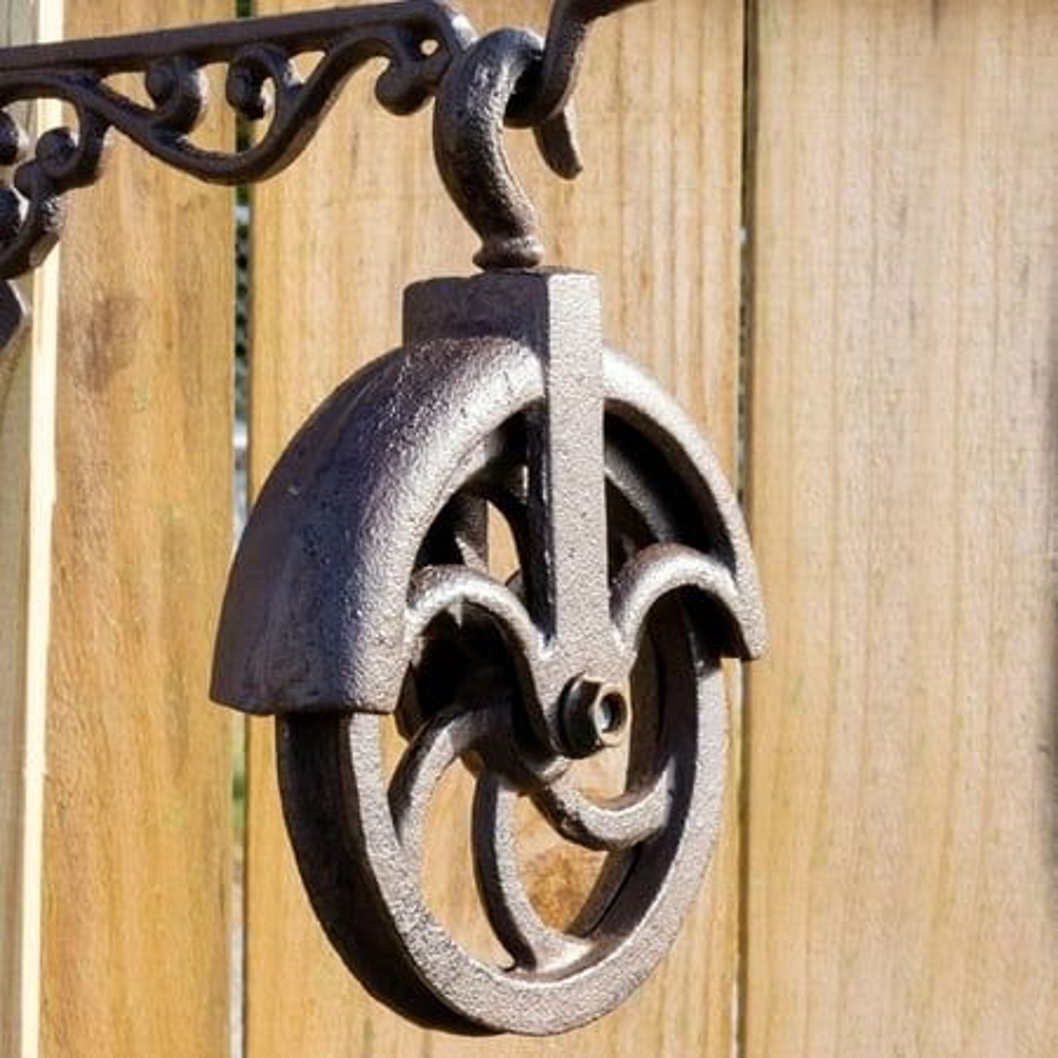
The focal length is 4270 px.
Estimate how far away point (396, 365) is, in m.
1.383
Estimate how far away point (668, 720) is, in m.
1.481
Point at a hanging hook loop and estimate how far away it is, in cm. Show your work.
Location: (485, 151)
Edge pixels: (487, 36), (504, 266)
Size in pixels = √((504 - 487)² + (266 - 36)²) = 231 px
True size ≈ 7.6 cm
Distance = focal length × true size / size in pixels = 4270 × 7.6 / 231 = 140.5 cm
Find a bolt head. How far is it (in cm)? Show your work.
Location: (593, 718)
Edge pixels: (586, 755), (600, 680)
Size in pixels = √((600 - 586)² + (755 - 680)²) = 76 px
True size ≈ 2.5 cm
Distance = focal length × true size / size in pixels = 4270 × 2.5 / 76 = 140.5 cm
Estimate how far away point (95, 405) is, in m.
1.719
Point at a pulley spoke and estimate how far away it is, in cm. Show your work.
Location: (509, 885)
Edge pixels: (478, 784), (541, 965)
Size in pixels = √((541 - 478)² + (965 - 784)²) = 192 px
True size ≈ 6.4 cm
Distance = focal length × true size / size in pixels = 4270 × 6.4 / 192 = 142.3 cm
